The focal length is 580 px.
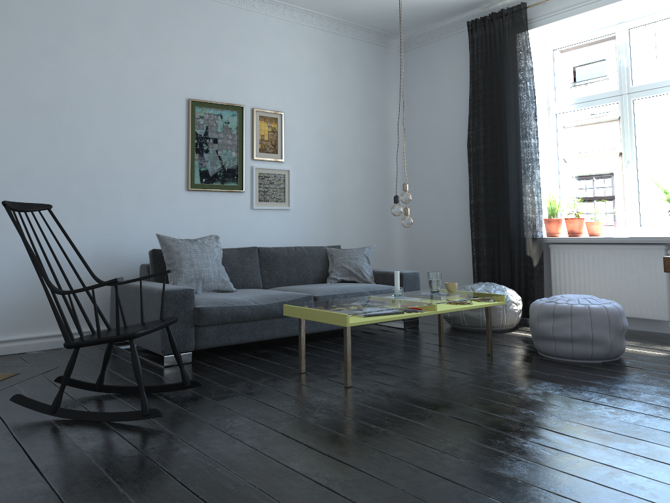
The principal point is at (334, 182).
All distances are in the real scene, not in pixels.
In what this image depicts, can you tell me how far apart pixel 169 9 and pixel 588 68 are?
13.1 ft

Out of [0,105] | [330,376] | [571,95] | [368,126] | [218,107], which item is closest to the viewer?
[330,376]

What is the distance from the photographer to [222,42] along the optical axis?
5.36 metres

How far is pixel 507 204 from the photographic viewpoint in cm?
553

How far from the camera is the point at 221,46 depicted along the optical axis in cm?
535

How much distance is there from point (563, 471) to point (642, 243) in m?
3.34

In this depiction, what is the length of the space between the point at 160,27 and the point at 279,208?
196 centimetres

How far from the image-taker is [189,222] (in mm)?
5015

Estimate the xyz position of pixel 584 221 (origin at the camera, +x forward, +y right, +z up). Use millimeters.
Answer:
(5563, 2410, -369)

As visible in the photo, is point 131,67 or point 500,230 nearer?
point 131,67

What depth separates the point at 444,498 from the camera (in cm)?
179

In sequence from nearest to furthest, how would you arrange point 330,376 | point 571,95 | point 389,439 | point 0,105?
1. point 389,439
2. point 330,376
3. point 0,105
4. point 571,95

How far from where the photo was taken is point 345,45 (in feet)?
20.7

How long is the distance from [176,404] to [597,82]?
15.5 feet

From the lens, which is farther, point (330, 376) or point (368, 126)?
point (368, 126)

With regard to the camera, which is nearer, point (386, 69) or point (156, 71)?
point (156, 71)

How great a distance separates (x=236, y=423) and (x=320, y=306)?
615 cm

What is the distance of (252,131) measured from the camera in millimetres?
5485

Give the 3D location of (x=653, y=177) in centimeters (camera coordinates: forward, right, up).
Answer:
(509, 281, 4)

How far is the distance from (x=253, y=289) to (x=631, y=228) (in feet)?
11.2

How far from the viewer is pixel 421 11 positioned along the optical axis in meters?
5.95

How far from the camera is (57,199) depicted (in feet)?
14.3

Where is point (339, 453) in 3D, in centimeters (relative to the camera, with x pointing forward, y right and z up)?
(216, 2, -102)
